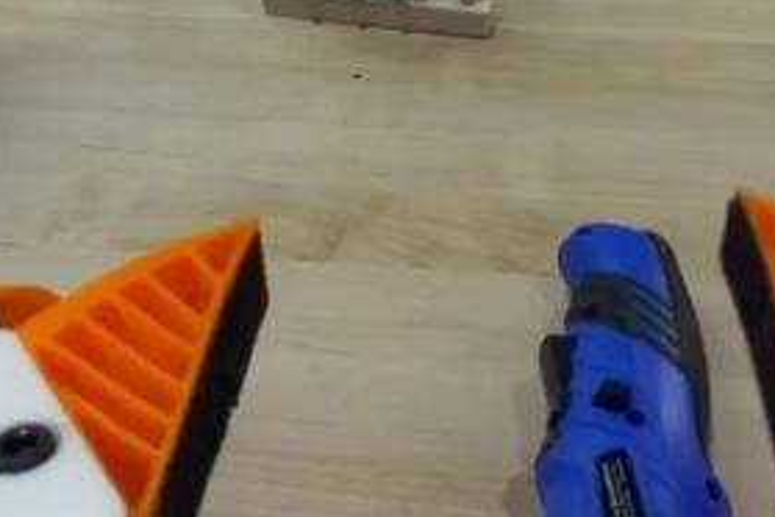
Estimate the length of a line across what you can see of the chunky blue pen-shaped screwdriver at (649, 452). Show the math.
True size: about 5.0 cm
Edges: (540, 451), (709, 453)
Apparent size = sqrt((709 - 540)^2 + (453 - 451)^2) = 169 px
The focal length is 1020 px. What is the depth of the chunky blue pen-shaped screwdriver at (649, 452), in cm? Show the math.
Distance = focal length * true size / apparent size = 1020 * 5.0 / 169 = 30.2 cm
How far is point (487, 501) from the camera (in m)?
0.33
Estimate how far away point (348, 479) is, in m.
0.33
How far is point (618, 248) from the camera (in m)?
0.37
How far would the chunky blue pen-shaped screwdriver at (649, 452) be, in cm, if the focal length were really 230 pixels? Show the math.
Distance = focal length * true size / apparent size = 230 * 5.0 / 169 = 6.8 cm
